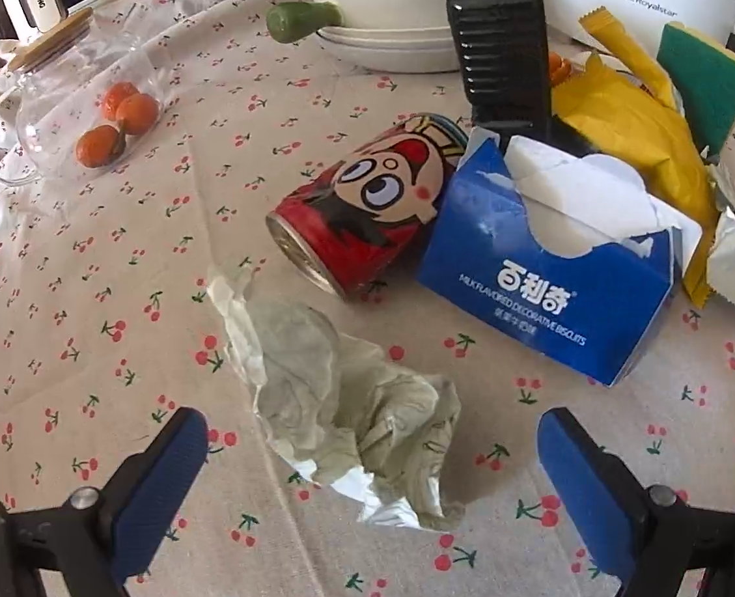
| nearer item, point (x=405, y=398) vs point (x=343, y=288) | point (x=405, y=398) |
| depth reading for point (x=704, y=429) (cm) | 11.6 |
| point (x=340, y=64) distance from viewpoint (cm) | 28.5 |
| point (x=588, y=110) z-depth (cm) | 12.9 |
| point (x=227, y=191) z-depth (cm) | 22.0 |
